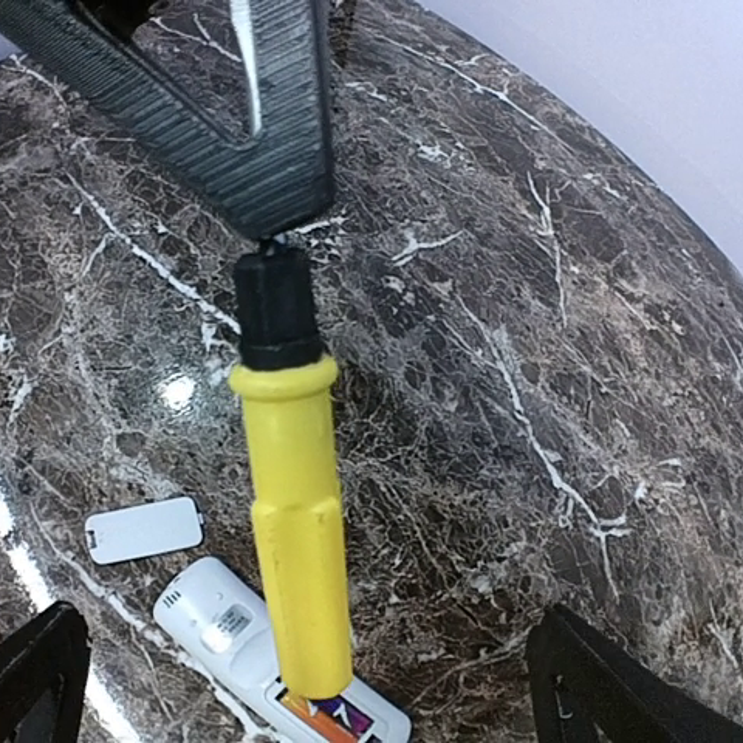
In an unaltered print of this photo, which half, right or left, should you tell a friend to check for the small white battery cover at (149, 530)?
left
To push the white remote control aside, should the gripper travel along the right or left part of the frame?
left
